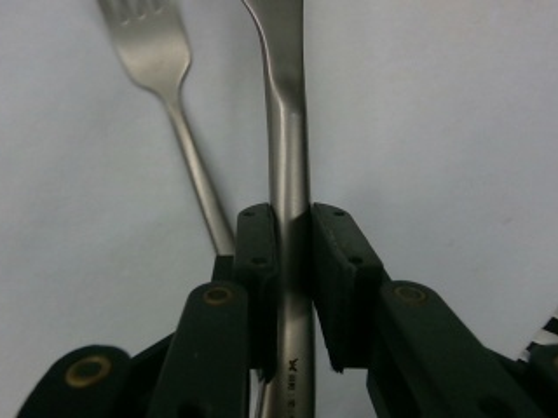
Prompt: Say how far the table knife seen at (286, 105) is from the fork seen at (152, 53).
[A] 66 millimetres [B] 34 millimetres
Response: A

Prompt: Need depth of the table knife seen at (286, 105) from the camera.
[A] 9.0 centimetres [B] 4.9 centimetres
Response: A

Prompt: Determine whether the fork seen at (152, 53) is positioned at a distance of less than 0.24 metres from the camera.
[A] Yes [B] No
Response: A

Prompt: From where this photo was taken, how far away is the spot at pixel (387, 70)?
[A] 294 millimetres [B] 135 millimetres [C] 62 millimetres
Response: B

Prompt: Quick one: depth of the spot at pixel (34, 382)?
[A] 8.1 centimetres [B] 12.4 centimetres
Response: B

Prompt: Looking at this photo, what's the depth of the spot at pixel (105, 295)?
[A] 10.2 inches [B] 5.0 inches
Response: B

